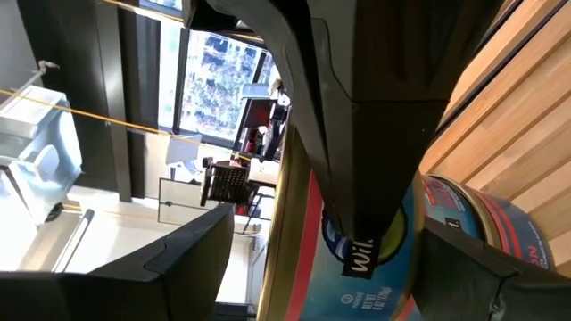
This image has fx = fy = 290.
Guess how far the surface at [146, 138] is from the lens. 377.0 cm.
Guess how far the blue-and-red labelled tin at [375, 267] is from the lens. 8.7 cm.
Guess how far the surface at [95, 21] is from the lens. 285.2 cm.
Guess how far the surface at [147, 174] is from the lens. 414.3 cm.
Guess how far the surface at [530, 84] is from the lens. 16.4 cm.
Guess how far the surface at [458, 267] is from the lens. 7.0 cm.
